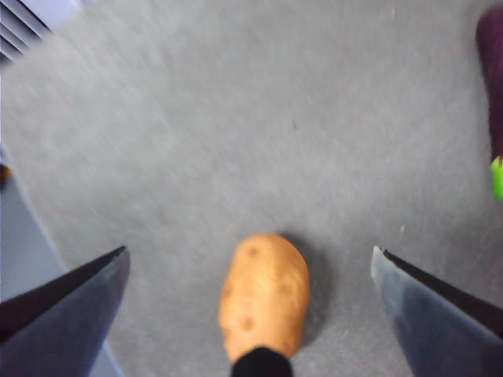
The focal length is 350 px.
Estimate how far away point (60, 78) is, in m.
0.40
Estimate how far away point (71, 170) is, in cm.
36.1
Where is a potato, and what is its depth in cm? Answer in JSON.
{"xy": [265, 297], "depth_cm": 22.3}
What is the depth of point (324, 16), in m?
0.35
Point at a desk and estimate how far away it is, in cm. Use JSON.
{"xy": [236, 126], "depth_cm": 33.0}
